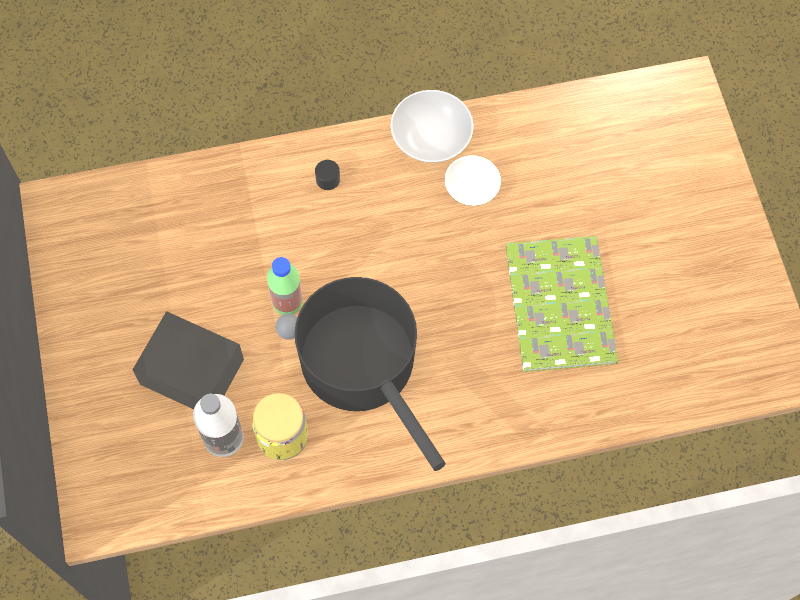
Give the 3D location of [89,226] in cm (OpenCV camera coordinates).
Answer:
(-55.2, -13.1, 233.1)

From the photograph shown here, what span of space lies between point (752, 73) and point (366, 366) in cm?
149.9

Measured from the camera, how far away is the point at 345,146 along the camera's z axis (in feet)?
7.872

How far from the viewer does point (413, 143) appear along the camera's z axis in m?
2.398

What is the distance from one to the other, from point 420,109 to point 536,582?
99.7 centimetres

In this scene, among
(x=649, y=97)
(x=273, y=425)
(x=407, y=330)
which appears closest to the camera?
(x=273, y=425)

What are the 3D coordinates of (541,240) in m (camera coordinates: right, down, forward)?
(0.250, -0.105, 2.316)

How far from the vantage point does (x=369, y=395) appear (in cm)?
212.9

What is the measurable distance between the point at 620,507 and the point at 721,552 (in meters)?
0.925

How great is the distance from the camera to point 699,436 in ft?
9.355

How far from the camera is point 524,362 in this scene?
7.307 feet

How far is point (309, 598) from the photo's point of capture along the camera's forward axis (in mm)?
1507

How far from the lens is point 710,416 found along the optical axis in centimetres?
220.9

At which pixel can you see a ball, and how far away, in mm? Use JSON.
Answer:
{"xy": [286, 326], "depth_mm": 2216}

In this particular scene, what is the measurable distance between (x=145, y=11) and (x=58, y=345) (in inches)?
50.75

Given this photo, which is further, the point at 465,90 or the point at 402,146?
the point at 465,90

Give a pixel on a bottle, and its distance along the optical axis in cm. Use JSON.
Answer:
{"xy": [218, 425], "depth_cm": 204.3}

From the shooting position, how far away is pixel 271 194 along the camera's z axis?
236.0cm

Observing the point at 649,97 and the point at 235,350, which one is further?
the point at 649,97
